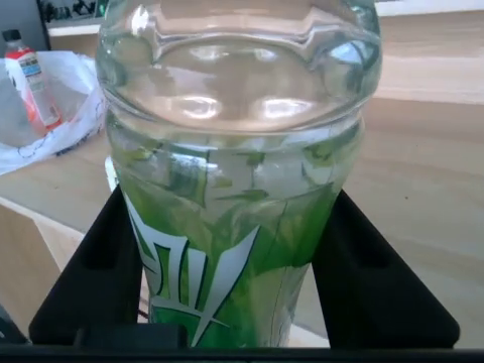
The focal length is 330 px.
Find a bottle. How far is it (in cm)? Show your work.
Pixel: (25, 75)
Endpoints: (15, 86), (43, 75)
Apparent size = √((43 - 15)² + (86 - 75)²) = 30 px
Real size ≈ 5.8 cm
Distance from the camera = focal length × real size / apparent size = 330 × 5.8 / 30 = 63.8 cm
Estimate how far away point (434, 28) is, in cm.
48.5
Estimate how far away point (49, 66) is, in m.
0.693
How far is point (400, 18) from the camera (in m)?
0.498
